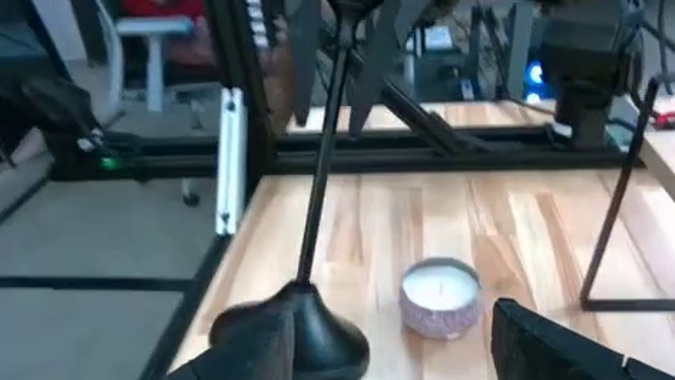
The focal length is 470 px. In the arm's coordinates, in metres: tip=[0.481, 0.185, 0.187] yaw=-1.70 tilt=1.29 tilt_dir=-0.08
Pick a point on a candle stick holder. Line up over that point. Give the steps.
Candle stick holder: pixel (330, 343)
Going straight down, the gripper lands: below the image
Error right in the image: about -0.029 m
Error up in the image: about 0.047 m
Image right, in the arm's axes = (cos(yaw), sin(yaw)) = (cos(-1.70), sin(-1.70)) = (-0.129, -0.992)
Image up, in the arm's axes = (-sin(yaw), cos(yaw)) = (0.992, -0.129)
Move = error right * image right + error up * image up = -0.029 * (-0.129, -0.992) + 0.047 * (0.992, -0.129) = (0.050, 0.023) m
Target = tip + move = (0.481, 0.185) + (0.050, 0.023) = (0.531, 0.208) m
Distance to move = sqrt(0.050^2 + 0.023^2) = 0.055 m
Already lined up (within 0.02 m)? 0.055 >= 0.02, so no
